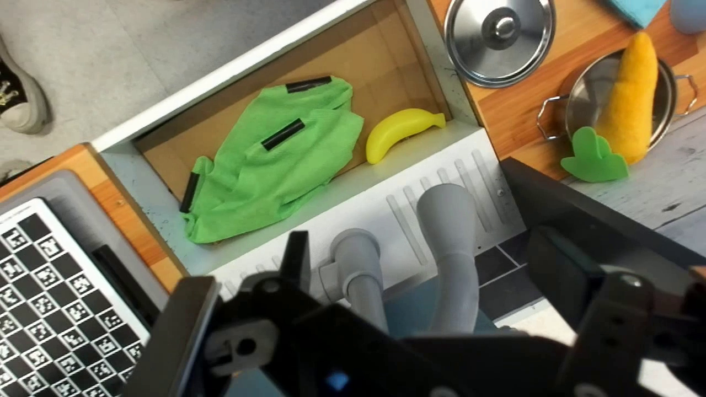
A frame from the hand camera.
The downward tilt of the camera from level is 71°.
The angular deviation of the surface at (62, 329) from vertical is 88°.
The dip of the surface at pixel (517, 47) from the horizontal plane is 5°.
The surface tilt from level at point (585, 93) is 10°.
